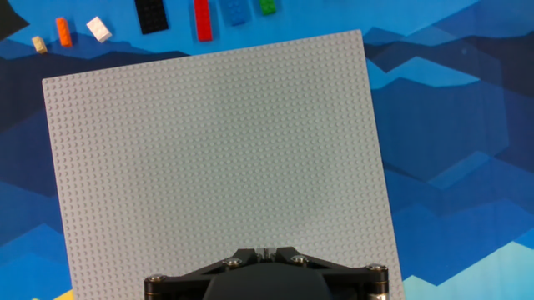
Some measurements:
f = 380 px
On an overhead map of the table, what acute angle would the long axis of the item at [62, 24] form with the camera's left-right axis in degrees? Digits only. 76
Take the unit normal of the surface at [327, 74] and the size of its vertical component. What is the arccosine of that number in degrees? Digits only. 1
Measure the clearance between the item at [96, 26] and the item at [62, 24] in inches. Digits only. 1.0
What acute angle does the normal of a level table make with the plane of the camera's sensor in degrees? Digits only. 88
